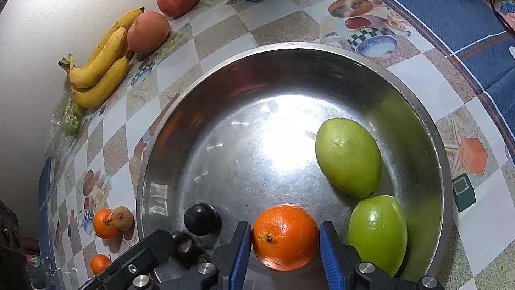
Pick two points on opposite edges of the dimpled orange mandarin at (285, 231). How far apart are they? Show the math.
True size ≈ 3.9 cm
Edges: (285, 203), (285, 271)
Size in the image = 271 - 203 = 68 px
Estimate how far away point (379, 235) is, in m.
0.104
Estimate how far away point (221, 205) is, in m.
0.171
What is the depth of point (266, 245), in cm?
11.2
